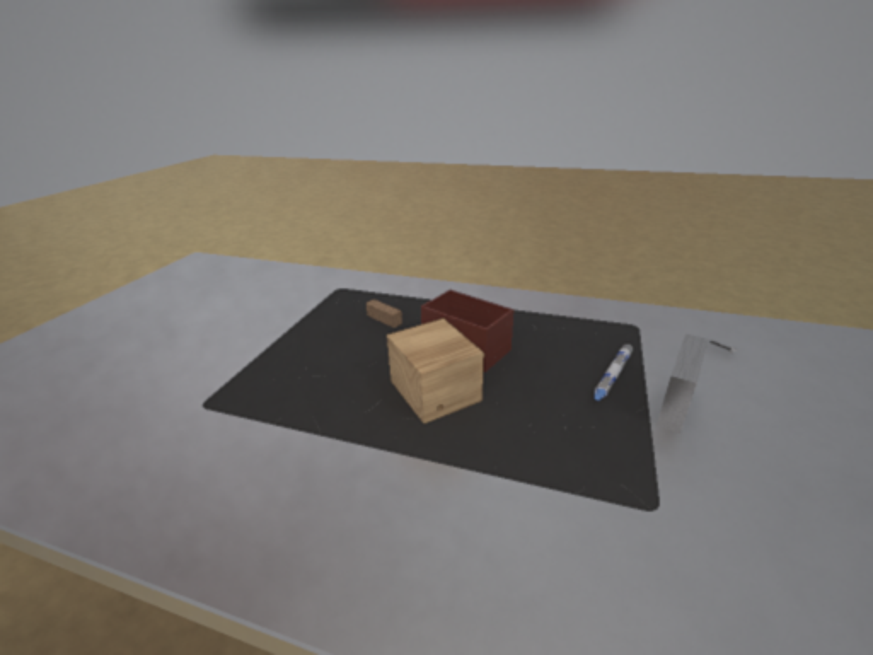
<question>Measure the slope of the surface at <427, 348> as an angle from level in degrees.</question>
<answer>0 degrees</answer>
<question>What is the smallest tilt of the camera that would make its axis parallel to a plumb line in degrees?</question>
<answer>60 degrees</answer>
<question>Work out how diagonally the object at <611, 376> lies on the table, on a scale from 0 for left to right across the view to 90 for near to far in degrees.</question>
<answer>55 degrees</answer>
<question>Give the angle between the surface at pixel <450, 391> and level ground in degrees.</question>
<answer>90 degrees</answer>
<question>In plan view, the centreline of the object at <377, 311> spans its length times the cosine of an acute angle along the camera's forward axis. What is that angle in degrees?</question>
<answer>48 degrees</answer>
